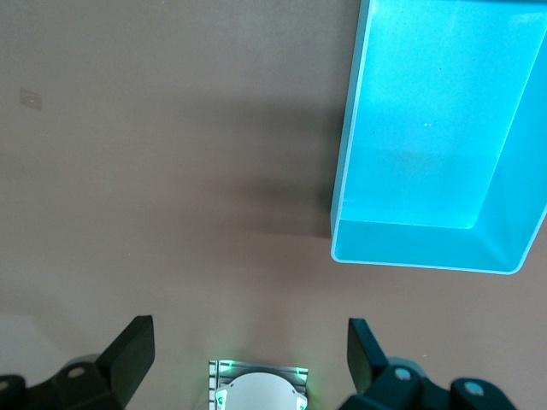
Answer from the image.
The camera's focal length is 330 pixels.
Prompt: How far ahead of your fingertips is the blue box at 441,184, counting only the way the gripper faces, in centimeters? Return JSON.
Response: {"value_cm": 31.3}

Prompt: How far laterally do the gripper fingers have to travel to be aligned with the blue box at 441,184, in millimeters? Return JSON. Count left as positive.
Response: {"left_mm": -251}

